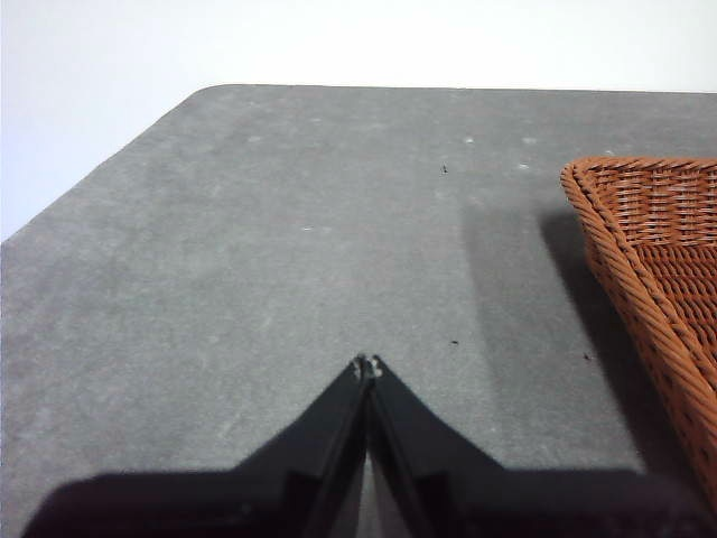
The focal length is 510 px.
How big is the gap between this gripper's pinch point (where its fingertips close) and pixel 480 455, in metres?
0.053

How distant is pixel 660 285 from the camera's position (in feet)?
1.073

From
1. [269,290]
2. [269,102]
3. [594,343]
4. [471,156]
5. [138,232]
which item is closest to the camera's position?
[594,343]

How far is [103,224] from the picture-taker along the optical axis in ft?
1.347

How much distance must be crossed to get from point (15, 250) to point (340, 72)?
1.569 ft

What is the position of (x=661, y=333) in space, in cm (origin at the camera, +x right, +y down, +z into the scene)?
(12.2, 2.6, 21.2)

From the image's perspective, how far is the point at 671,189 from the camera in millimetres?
357

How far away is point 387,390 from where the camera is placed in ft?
0.355

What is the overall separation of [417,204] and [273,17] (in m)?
0.405

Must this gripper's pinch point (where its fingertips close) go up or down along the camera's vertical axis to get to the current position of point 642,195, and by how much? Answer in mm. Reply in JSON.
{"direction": "up", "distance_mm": 79}

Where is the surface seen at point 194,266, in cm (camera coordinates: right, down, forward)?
(-12.2, -0.3, 36.2)

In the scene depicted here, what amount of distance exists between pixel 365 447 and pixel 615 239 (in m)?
0.208

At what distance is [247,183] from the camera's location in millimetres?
472

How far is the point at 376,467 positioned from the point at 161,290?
270 mm

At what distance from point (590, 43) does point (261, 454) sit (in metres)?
0.740

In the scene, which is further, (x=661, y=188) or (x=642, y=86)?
(x=642, y=86)

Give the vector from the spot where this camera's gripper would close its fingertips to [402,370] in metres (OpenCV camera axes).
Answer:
(0.020, 0.029, 0.147)

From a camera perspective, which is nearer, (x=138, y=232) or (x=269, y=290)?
(x=269, y=290)

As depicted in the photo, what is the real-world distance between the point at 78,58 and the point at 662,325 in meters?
0.785

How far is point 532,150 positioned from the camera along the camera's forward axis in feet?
1.745

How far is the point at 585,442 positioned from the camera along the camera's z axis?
242 millimetres

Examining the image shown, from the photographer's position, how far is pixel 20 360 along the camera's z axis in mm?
287

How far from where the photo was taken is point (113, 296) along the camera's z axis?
33.4 cm

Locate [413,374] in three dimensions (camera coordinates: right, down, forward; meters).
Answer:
(0.026, 0.057, 0.277)

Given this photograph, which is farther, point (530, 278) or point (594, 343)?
point (530, 278)

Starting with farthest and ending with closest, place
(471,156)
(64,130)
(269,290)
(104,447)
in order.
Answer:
(64,130), (471,156), (269,290), (104,447)

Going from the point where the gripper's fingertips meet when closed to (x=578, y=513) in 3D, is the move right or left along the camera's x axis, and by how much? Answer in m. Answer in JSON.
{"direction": "right", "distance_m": 0.021}
